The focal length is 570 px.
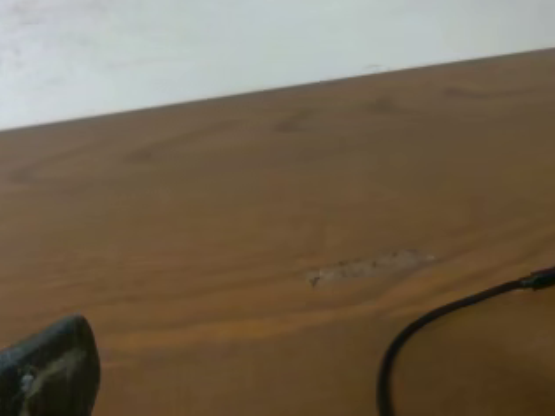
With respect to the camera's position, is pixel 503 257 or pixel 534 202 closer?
pixel 503 257

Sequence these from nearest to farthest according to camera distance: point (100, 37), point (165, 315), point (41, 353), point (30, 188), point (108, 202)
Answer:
point (41, 353)
point (165, 315)
point (108, 202)
point (30, 188)
point (100, 37)

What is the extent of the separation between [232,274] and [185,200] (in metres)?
0.106

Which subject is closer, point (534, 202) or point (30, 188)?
point (534, 202)

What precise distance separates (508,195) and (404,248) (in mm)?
94

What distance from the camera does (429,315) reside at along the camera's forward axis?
31.9cm

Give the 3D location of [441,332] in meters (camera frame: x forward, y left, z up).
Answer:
(0.309, -0.091, -0.069)

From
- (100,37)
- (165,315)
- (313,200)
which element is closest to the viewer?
(165,315)

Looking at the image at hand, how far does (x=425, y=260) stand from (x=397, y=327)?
58 millimetres

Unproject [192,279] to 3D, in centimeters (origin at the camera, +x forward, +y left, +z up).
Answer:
(38.7, 5.3, -4.6)

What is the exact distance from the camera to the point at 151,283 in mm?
392

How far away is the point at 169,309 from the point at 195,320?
0.023m

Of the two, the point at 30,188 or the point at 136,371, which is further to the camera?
the point at 30,188

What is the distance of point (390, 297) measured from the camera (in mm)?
339

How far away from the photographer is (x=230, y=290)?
372 millimetres

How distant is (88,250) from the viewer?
43.8 centimetres

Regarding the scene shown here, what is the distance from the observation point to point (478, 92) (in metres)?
0.535

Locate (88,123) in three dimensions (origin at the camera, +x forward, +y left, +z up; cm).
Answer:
(62.3, 19.2, 8.8)

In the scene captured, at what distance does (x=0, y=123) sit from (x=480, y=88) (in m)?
0.490

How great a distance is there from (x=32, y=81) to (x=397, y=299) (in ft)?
1.470

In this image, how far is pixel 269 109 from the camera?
1.909ft

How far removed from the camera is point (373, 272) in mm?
359

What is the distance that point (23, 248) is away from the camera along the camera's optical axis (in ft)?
1.494
